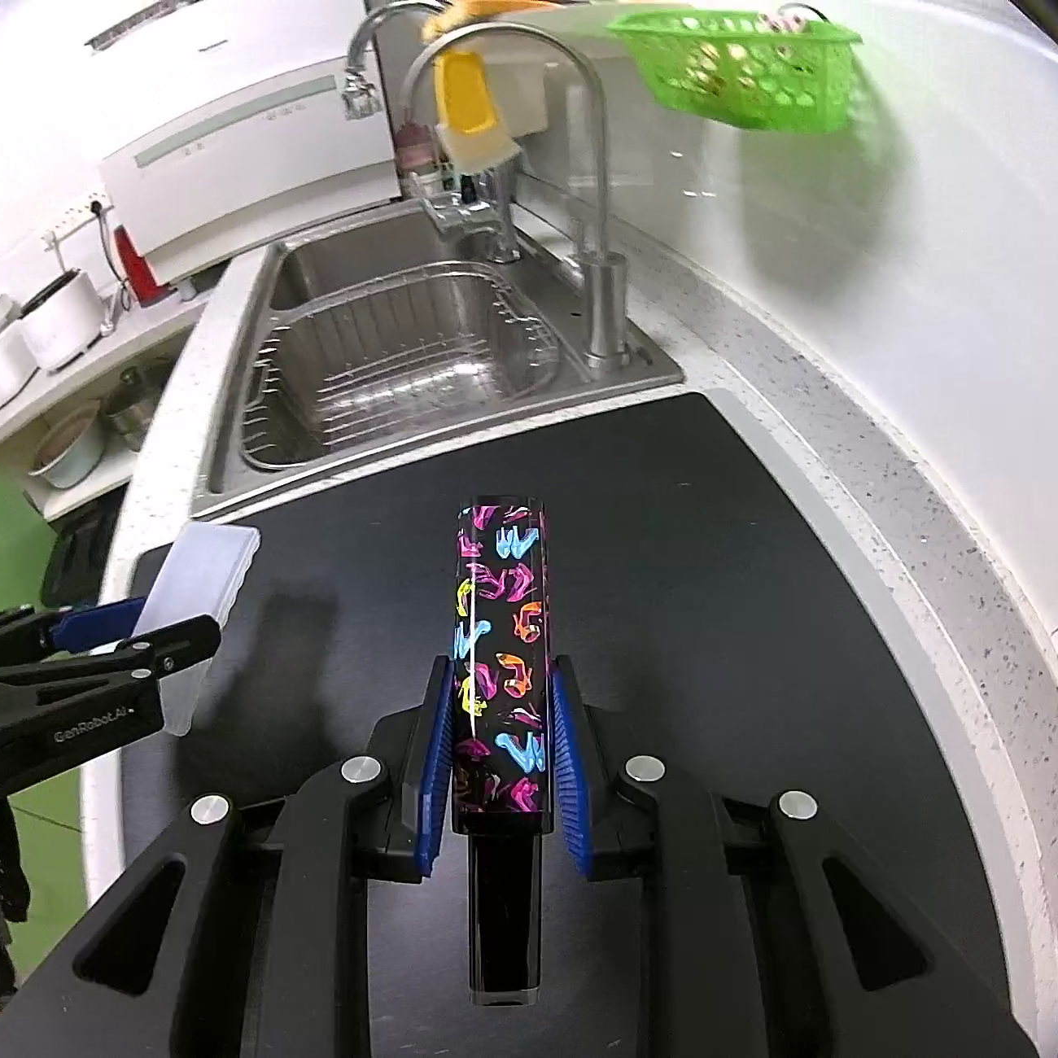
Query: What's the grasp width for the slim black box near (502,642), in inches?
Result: about 0.8 in
